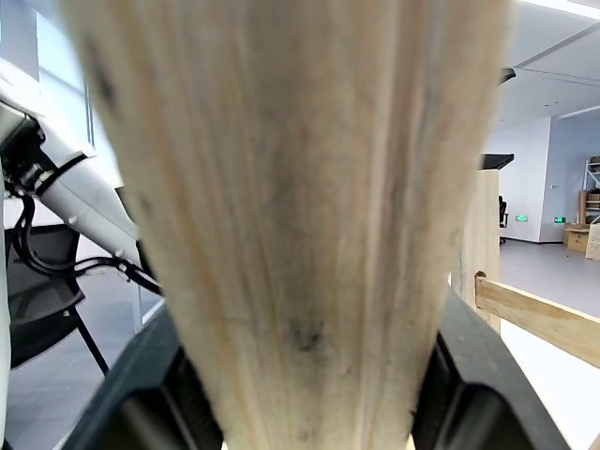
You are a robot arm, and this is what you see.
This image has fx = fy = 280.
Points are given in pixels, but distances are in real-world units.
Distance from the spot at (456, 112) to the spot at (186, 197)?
42 millimetres
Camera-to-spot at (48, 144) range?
253 millimetres
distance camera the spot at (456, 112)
40 millimetres
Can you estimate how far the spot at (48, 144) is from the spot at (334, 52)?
326 millimetres
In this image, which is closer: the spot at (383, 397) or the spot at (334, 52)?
the spot at (334, 52)
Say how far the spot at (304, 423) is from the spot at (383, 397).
19 millimetres
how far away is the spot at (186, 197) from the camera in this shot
45 millimetres
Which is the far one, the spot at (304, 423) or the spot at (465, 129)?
the spot at (304, 423)
